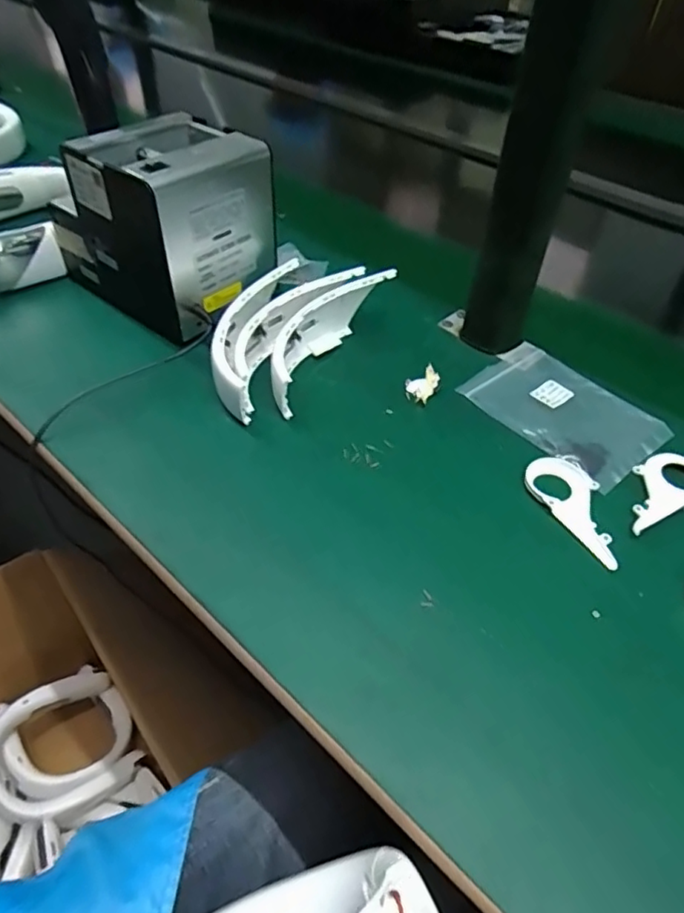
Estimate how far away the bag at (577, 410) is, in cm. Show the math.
Edge pixels: (493, 364), (640, 464)
Real size ≈ 15.1 cm
Apparent size = √((640 − 493)² + (464 − 364)²) = 178 px
Focal length ≈ 580 px
Depth = focal length × real size / apparent size = 580 × 15.1 / 178 = 49.2 cm
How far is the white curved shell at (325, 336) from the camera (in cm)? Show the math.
Edge pixels: (393, 268), (282, 417)
Real size ≈ 16.3 cm
Apparent size = √((393 − 282)² + (417 − 268)²) = 186 px
Depth = focal length × real size / apparent size = 580 × 16.3 / 186 = 50.8 cm
